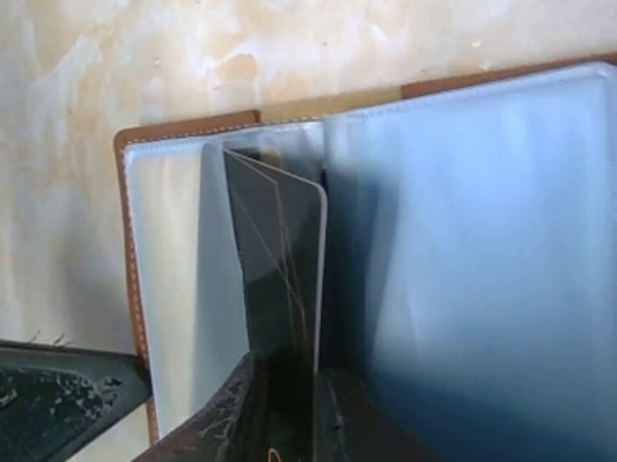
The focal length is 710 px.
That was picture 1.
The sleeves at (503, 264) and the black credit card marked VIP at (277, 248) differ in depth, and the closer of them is the sleeves.
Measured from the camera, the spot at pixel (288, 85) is 0.157 m away.
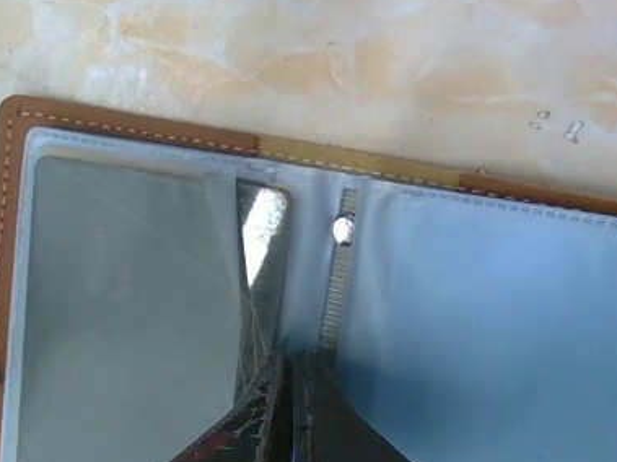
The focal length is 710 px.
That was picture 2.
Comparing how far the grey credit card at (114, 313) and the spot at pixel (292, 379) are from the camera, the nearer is the spot at pixel (292, 379).
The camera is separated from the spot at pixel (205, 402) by 0.152 m.
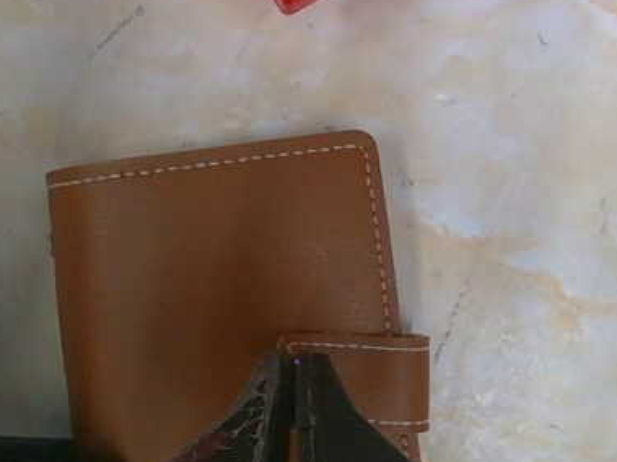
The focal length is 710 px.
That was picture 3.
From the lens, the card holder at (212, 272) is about 0.160 m away.
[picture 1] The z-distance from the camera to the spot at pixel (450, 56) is 0.127 m.
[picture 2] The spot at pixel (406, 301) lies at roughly 0.142 m from the camera.
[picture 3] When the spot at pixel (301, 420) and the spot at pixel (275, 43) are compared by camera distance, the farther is the spot at pixel (275, 43).
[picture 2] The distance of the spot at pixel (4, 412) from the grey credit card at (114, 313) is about 0.040 m.
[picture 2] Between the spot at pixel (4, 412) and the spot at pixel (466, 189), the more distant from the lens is the spot at pixel (4, 412).
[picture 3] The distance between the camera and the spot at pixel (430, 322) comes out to 0.171 m.
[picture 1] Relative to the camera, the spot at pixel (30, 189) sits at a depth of 0.266 m.
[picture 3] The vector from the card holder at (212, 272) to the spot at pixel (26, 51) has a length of 0.069 m.
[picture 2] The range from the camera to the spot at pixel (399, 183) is 0.144 m.
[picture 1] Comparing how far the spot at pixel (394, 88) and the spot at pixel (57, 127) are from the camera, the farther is the spot at pixel (57, 127).
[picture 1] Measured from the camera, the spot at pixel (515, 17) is 0.117 m away.
